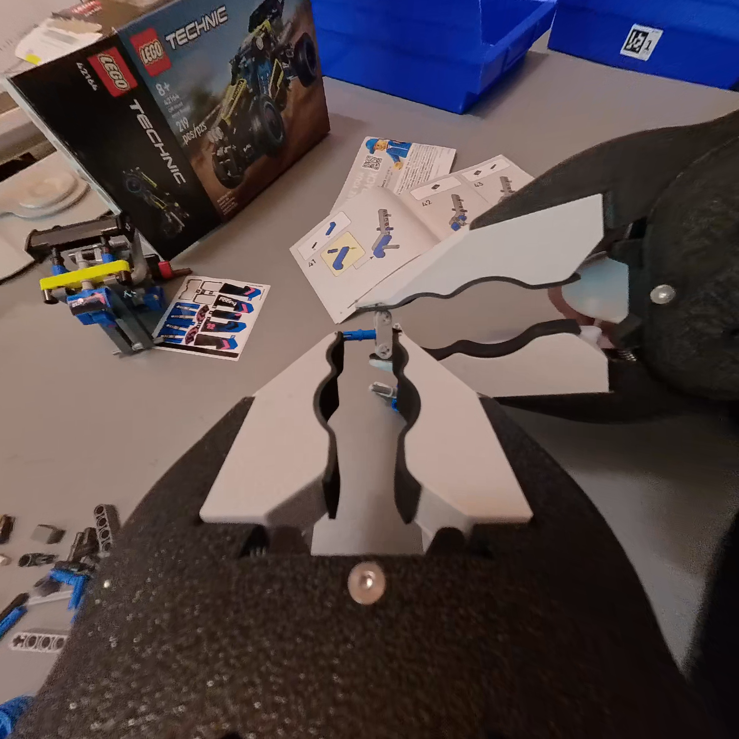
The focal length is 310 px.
**Question:** What's farther from the viewpoint: the point at x=559, y=201 or the grey table seen at x=120, y=420?
**Answer:** the grey table seen at x=120, y=420

**Question:** Find the depth of the blue pin seen at x=357, y=334.
**Answer:** approximately 0.144 metres

**Question:** For the sticker sheet seen at x=212, y=316 and the partly built model seen at x=96, y=288, whose distance to the camera is larger?
**Answer:** the sticker sheet

**Question:** The partly built model seen at x=96, y=288 from the small grey beam seen at x=382, y=331, distance?
**Answer:** approximately 0.217 metres

**Question:** How far does the blue pin seen at x=357, y=334 sit from the grey table seen at x=120, y=420?
**Answer:** approximately 0.207 metres

**Question:** How far into the scene is the small grey beam seen at x=382, y=331, counting from the camera?
**Answer:** approximately 0.143 metres

**Question:** Depth check: which is nearer the camera, the point at x=636, y=562 or the open instruction booklet seen at x=380, y=239?
**Answer:** the point at x=636, y=562

